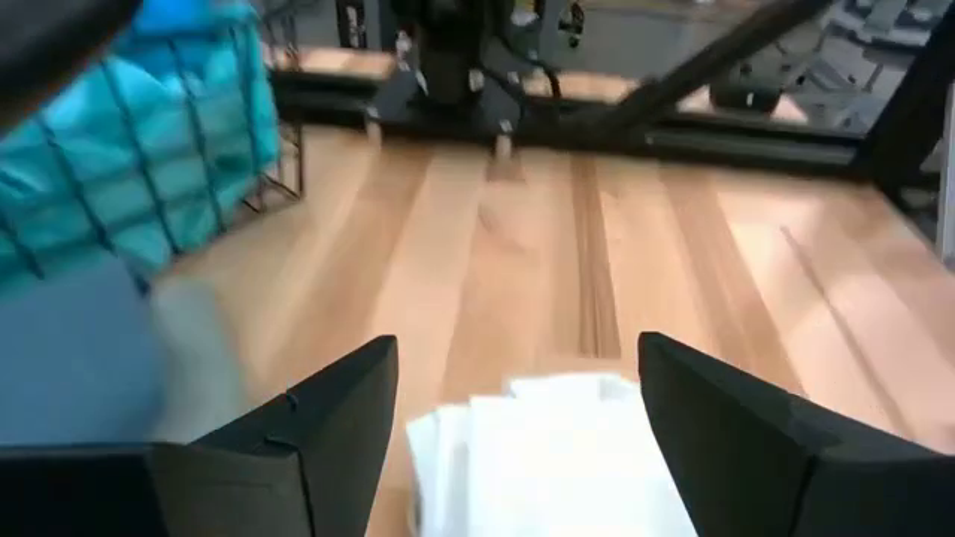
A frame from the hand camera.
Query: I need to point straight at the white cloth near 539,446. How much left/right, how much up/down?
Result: right by 1.4 centimeters; down by 7.8 centimeters
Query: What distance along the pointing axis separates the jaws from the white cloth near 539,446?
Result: approximately 6.4 centimeters
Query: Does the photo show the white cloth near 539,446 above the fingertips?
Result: no
